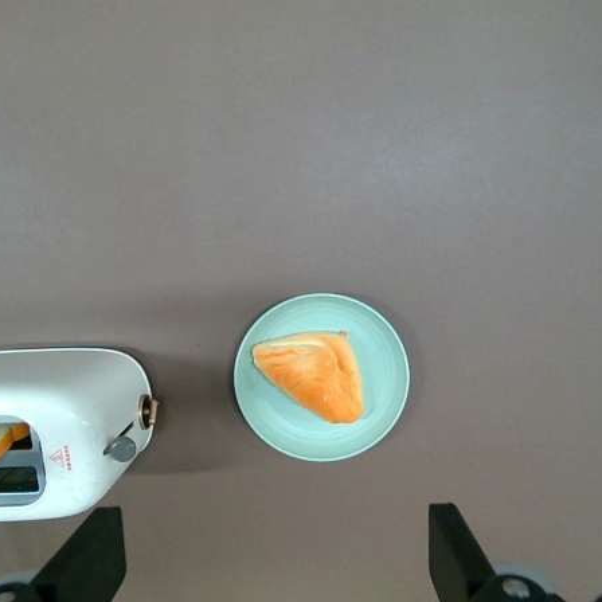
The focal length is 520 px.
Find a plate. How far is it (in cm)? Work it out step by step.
Position in the image: (290, 429)
Edge pixels: (234, 376), (409, 376)
Apparent span = 409 - 234 = 175 px
Real span ≈ 20.1 cm
Depth = focal length × real span / apparent span = 520 × 20.1 / 175 = 59.7 cm
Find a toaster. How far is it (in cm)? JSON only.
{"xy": [85, 402], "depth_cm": 47.3}
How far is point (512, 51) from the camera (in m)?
0.543
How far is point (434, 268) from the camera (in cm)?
58.8
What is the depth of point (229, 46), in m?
0.546
